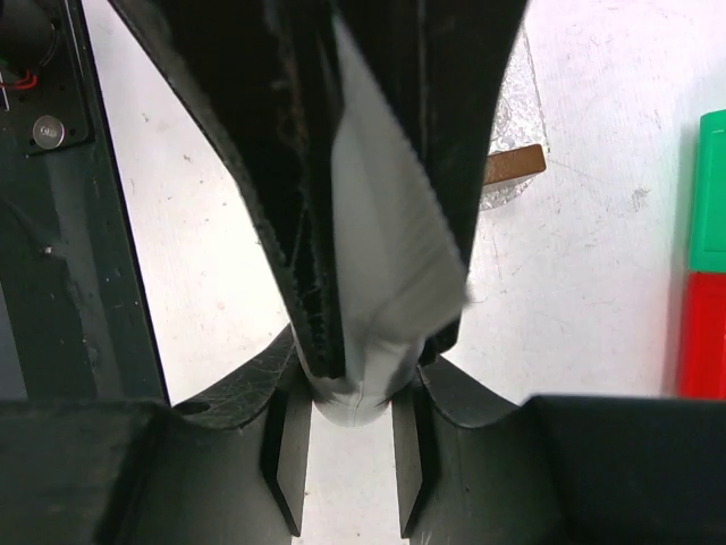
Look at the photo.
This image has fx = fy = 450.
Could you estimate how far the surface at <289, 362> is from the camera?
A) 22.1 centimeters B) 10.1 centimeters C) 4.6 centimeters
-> B) 10.1 centimeters
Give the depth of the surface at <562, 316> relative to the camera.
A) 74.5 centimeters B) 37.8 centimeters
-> B) 37.8 centimeters
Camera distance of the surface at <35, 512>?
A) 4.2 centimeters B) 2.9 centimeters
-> B) 2.9 centimeters
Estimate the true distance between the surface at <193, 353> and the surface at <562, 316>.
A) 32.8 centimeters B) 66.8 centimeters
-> A) 32.8 centimeters
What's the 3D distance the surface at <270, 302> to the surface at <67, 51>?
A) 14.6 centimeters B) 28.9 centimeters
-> B) 28.9 centimeters
